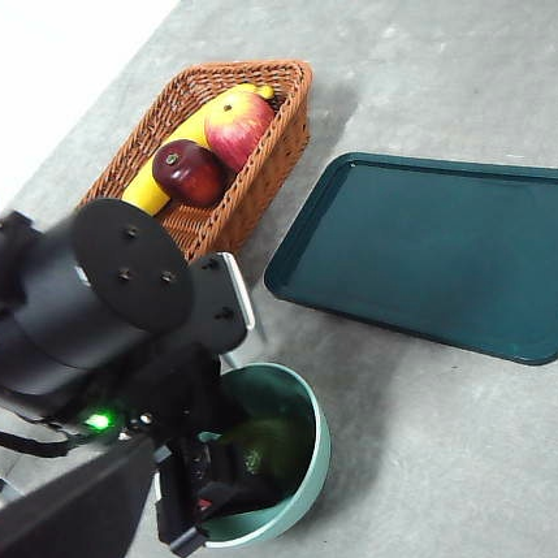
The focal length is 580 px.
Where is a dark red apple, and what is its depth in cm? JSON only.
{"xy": [189, 172], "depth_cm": 54.4}
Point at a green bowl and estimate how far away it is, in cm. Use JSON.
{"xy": [263, 386], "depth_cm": 39.6}
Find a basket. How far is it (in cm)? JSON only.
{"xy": [203, 230], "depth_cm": 48.8}
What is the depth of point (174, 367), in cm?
28.3
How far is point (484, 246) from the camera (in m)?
0.449
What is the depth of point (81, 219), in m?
0.233
